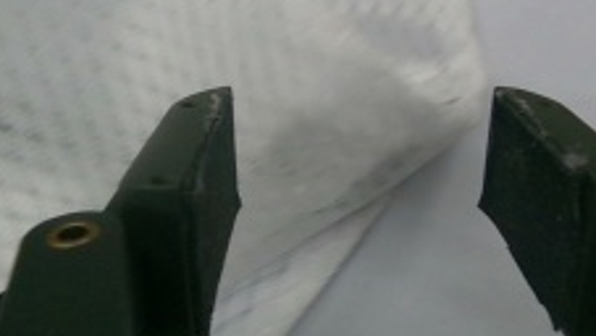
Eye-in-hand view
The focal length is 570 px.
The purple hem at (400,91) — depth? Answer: purple hem not visible
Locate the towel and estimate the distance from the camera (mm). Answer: (38,116), 181 millimeters
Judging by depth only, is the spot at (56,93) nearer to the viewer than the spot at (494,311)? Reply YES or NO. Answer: NO
